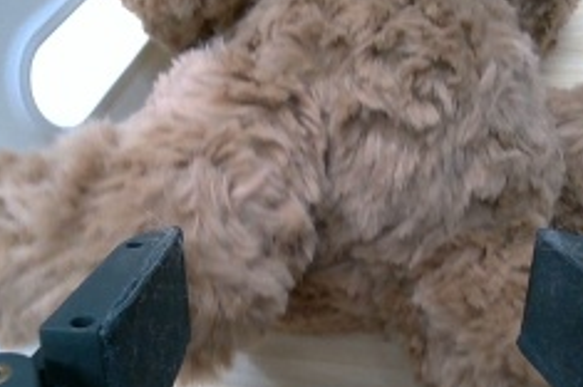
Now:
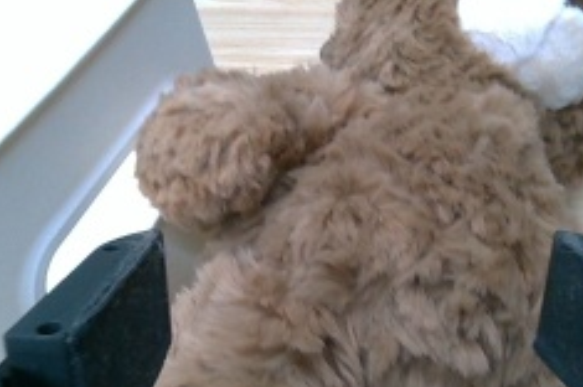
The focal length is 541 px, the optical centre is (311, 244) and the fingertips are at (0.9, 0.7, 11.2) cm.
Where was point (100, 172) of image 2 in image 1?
out of view
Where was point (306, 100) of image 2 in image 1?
out of view
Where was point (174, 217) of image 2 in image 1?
[152, 14]
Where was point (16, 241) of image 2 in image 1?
[2, 19]
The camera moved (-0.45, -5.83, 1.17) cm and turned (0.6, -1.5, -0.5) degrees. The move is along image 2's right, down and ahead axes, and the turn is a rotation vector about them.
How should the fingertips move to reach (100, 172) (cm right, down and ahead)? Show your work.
Same point in image 1: out of view, so can't triangulate
Estimated depth ≈ 15.5 cm
Right of the camera = (x − centre x) × depth ÷ focal length = (100 − 311) × 15.5 ÷ 541 = -6.0 cm
Down from the camera = (y − centre y) × depth ÷ focal length = (172 − 244) × 15.5 ÷ 541 = -2.1 cm
Offset = (right, down, depth) − fingertips = (-6.0, -2.1, 15.5) − (0.9, 0.7, 11.2) = (-6.9, -2.8, 4.3) cm
Between the fingers? no
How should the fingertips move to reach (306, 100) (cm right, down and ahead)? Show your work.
Same point in image 1: out of view, so can't triangulate
Estimated depth ≈ 17.3 cm
Right of the camera = (x − centre x) × depth ÷ focal length = (306 − 311) × 17.3 ÷ 541 = -0.2 cm
Down from the camera = (y − centre y) × depth ÷ focal length = (100 − 244) × 17.3 ÷ 541 = -4.6 cm
Offset = (right, down, depth) − fingertips = (-0.2, -4.6, 17.3) − (0.9, 0.7, 11.2) = (-1.1, -5.3, 6.1) cm
Between the fingers? no
